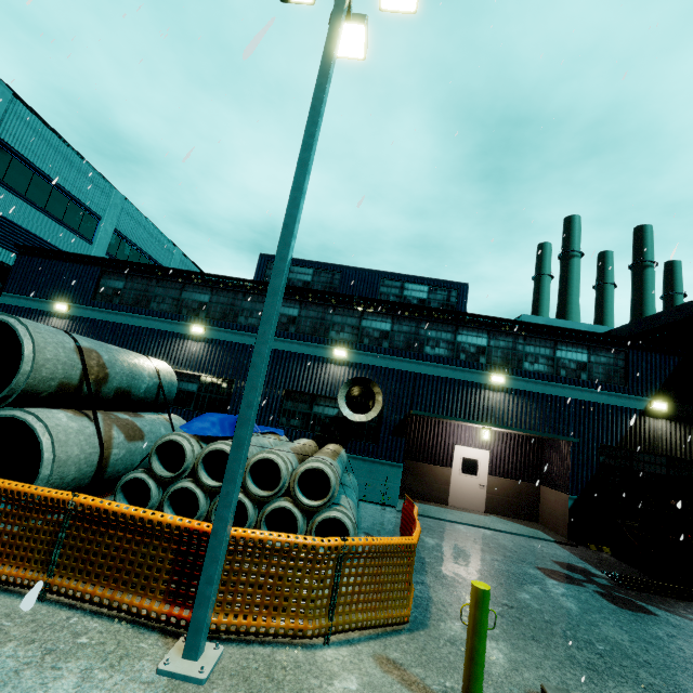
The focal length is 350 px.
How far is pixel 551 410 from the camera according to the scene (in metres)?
13.1

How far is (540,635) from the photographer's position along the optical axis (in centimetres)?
565

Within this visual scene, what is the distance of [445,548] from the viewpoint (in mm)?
9148

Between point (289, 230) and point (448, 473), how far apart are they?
13182 mm

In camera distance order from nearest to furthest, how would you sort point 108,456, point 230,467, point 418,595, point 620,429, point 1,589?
point 230,467 → point 1,589 → point 418,595 → point 108,456 → point 620,429

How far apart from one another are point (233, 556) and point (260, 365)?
2427mm

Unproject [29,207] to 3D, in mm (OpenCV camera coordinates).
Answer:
(-16682, -7329, 18250)

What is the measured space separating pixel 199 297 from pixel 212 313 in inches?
37.9

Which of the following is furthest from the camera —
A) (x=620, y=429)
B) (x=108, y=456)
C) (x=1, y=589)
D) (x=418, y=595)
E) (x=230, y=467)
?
(x=620, y=429)

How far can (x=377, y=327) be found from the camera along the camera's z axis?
14.2m

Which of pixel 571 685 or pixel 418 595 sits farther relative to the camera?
pixel 418 595

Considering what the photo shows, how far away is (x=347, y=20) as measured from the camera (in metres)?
6.29

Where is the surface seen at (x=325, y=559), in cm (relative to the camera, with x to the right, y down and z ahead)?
(-28, 281, 458)

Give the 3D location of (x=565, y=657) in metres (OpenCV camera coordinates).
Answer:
(3.25, 4.62, 5.14)

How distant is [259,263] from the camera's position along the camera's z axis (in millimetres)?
18125

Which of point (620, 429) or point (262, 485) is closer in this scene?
point (262, 485)

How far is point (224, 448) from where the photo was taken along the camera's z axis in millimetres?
7664

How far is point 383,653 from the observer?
4.50m

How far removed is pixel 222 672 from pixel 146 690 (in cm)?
73

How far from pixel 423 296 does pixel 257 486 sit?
1278 cm

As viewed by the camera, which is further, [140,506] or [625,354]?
[625,354]

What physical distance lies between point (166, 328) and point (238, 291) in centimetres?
333

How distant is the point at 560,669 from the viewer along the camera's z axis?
483 centimetres
